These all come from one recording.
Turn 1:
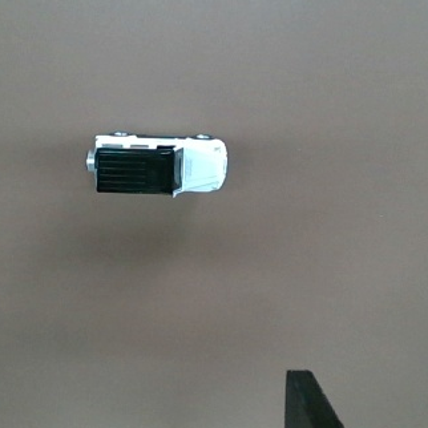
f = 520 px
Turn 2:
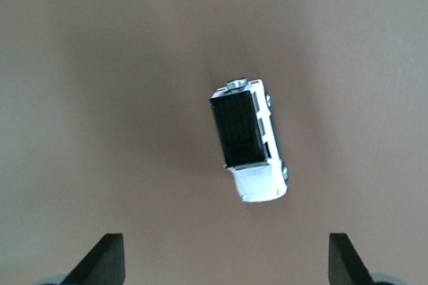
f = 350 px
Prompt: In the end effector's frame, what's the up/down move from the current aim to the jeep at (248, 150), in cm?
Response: A correction of 0.8 centimetres up.

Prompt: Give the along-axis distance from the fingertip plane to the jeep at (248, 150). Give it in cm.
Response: 16.6 centimetres more.

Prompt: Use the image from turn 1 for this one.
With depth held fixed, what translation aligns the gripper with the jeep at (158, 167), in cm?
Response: Just 0.2 centimetres right and 5.2 centimetres up.

